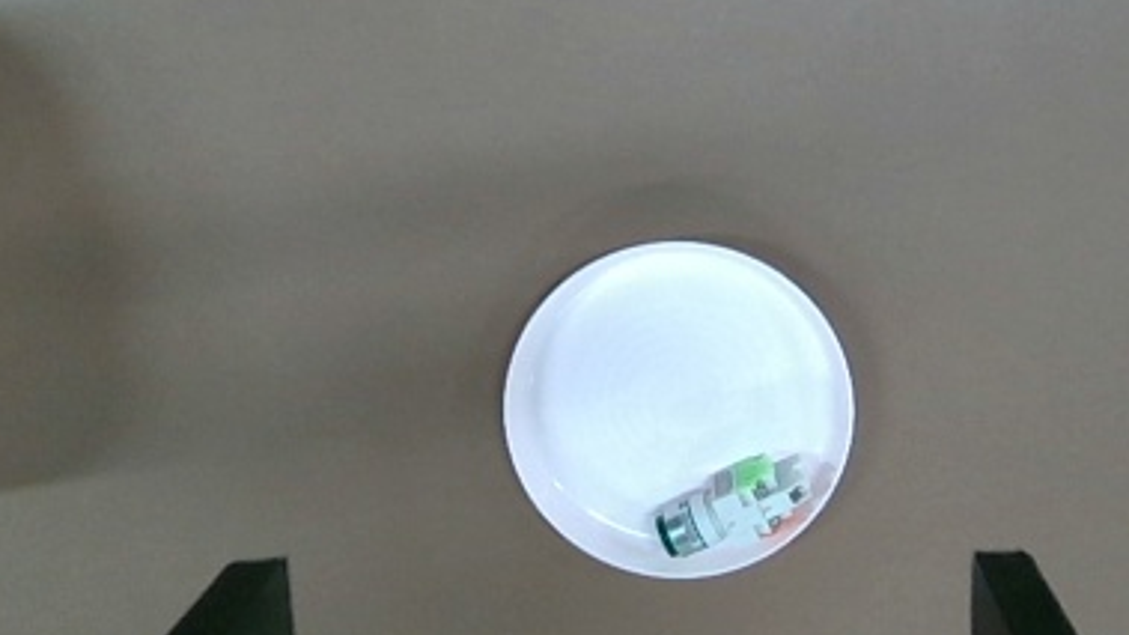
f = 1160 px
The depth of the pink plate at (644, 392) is 0.617 m.
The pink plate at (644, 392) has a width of 0.184 m.
